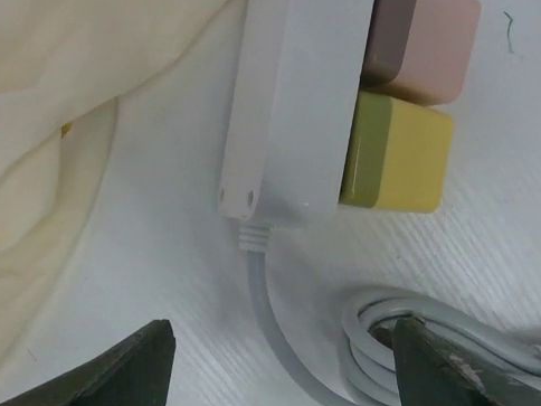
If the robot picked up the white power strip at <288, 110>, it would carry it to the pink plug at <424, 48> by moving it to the right in the frame.
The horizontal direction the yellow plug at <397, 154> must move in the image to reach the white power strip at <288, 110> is left.
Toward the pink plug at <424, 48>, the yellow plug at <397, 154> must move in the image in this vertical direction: up.
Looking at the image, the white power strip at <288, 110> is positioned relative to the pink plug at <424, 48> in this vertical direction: down.
